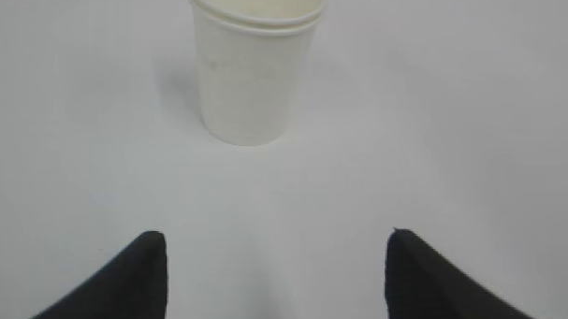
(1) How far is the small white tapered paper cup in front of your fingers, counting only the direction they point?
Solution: 4.6 inches.
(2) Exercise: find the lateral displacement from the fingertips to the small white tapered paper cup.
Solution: Left: 0.4 inches.
